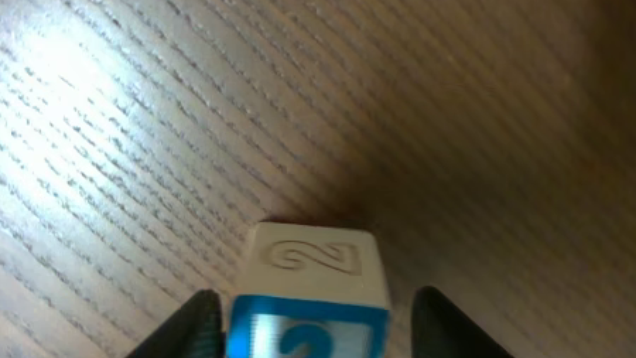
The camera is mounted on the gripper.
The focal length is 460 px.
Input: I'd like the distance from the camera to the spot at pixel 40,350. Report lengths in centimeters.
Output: Around 12.7 cm.
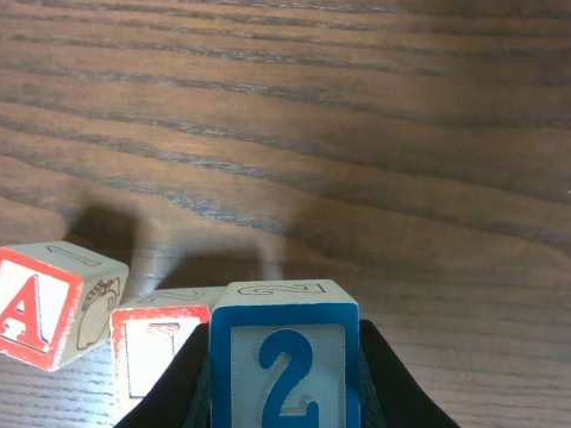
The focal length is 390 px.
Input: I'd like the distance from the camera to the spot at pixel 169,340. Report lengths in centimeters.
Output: Around 10.9 cm.
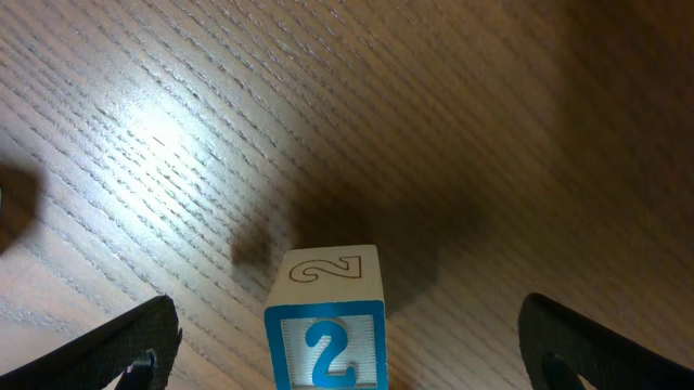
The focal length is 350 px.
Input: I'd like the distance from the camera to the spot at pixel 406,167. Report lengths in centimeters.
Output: Around 10.4 cm.
